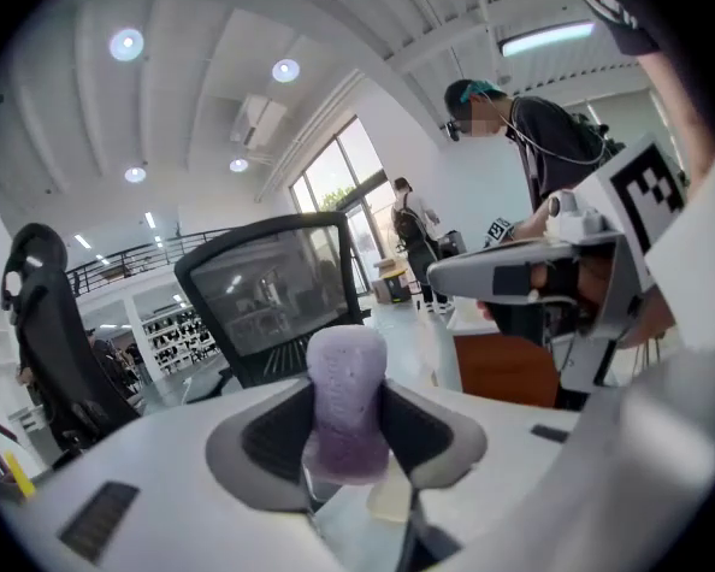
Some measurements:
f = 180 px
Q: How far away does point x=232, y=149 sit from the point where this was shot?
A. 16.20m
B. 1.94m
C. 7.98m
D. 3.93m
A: D.
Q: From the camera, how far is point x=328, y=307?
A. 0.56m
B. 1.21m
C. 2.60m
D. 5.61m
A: A.
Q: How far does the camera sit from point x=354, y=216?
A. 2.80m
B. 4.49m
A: B.
